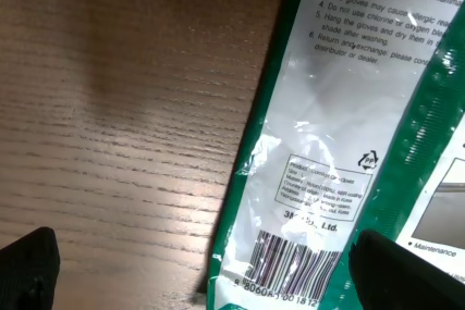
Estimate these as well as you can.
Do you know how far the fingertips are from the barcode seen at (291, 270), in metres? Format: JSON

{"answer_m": 0.081}

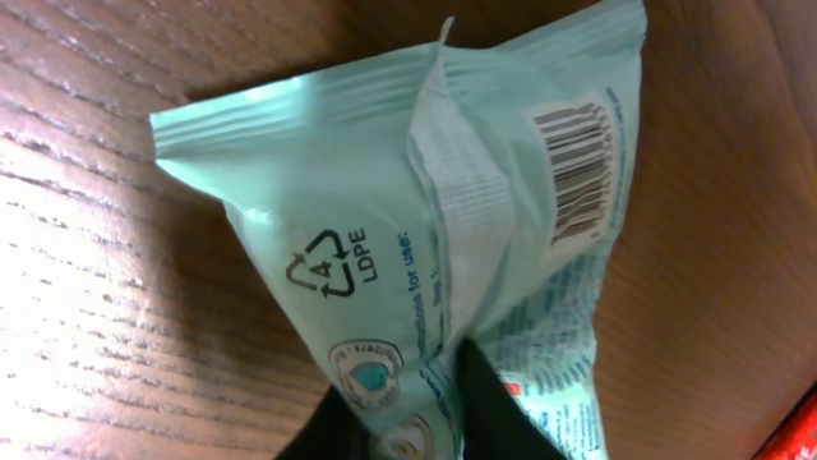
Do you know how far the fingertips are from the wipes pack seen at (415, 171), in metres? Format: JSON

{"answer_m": 0.049}

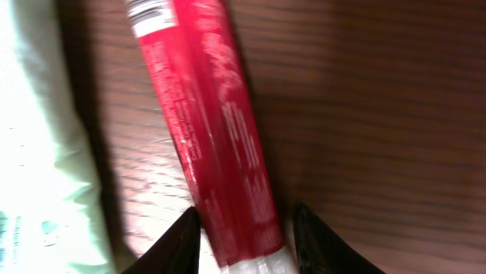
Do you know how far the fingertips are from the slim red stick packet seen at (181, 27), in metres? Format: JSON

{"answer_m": 0.074}

